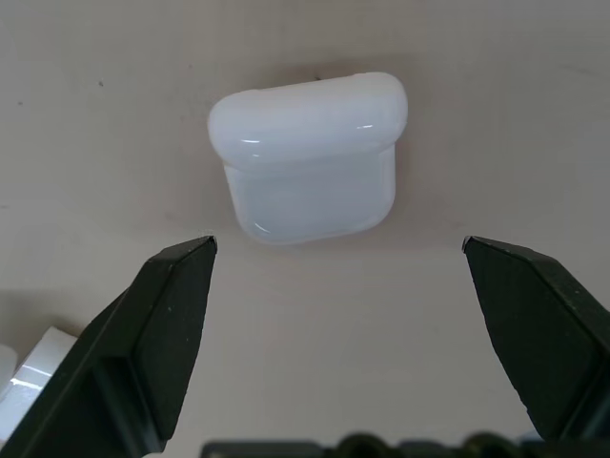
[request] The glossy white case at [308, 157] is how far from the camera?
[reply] 94 millimeters
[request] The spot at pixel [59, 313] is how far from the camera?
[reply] 143 millimeters
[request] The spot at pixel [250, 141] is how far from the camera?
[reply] 89 millimeters
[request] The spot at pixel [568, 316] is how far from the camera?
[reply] 66 millimeters
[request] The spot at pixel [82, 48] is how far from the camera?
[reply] 100 millimeters
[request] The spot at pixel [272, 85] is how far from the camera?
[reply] 107 millimeters
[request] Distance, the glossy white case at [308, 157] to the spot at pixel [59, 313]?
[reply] 119 millimeters
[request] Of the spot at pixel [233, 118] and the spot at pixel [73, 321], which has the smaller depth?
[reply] The spot at pixel [233, 118]
